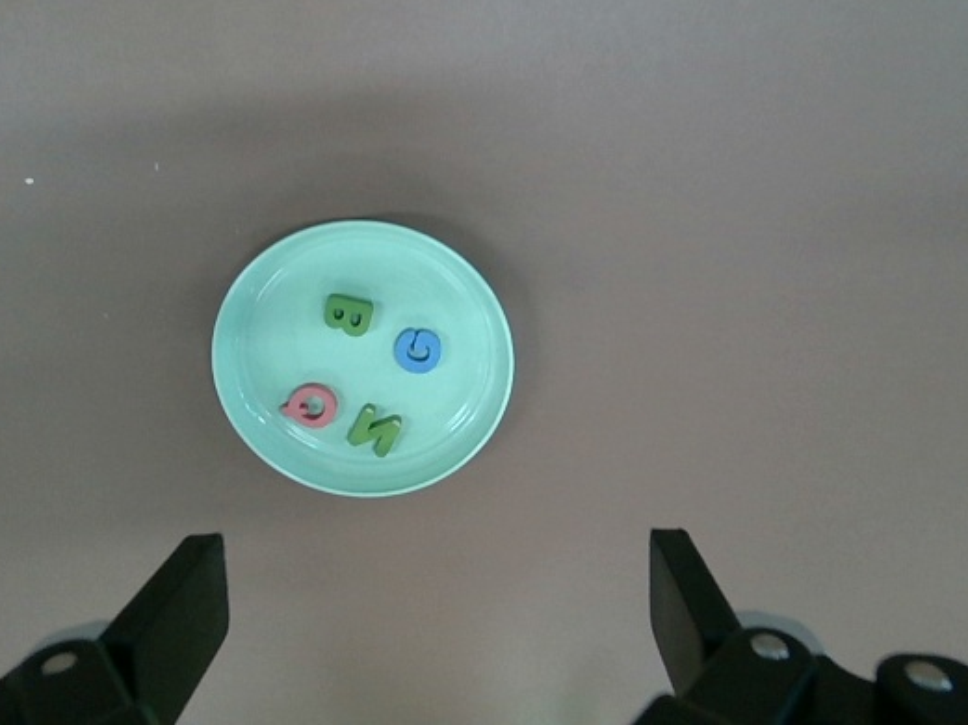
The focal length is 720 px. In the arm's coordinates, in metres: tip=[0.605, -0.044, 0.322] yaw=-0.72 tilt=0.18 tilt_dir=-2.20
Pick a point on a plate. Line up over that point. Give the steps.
Plate: at (363, 348)
Where the gripper would land: (454, 230)
Offset right in the image: about -0.065 m
Offset up in the image: about -0.081 m
Image right, in the arm's axes = (cos(yaw), sin(yaw)) = (cos(-0.72), sin(-0.72)) = (0.752, -0.659)
Image up, in the arm's axes = (-sin(yaw), cos(yaw)) = (0.659, 0.752)
Move = offset right * image right + offset up * image up = -0.065 * (0.752, -0.659) + (-0.081) * (0.659, 0.752) = (-0.102, -0.018) m
Goal = tip + move = (0.605, -0.044) + (-0.102, -0.018) = (0.503, -0.062) m
Length of the move = sqrt((-0.102)^2 + (-0.018)^2) = 0.104 m
Already lined up (within 0.02 m)? 0.104 >= 0.02, so no
